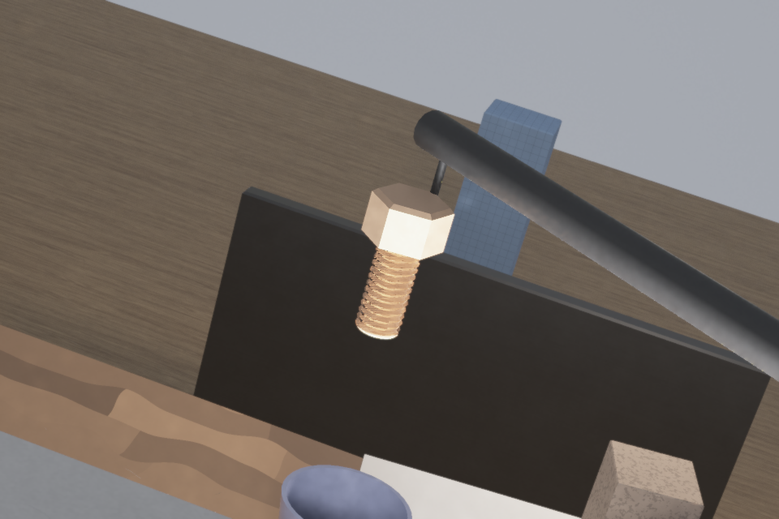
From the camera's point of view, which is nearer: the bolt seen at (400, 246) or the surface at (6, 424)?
The bolt seen at (400, 246), it seems.
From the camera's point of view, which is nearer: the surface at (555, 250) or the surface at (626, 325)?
The surface at (626, 325), it seems.
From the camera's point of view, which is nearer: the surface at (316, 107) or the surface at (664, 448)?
The surface at (664, 448), it seems.
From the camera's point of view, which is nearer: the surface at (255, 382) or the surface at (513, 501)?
The surface at (513, 501), it seems.
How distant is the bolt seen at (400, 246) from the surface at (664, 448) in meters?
They're about 2.00 m apart.
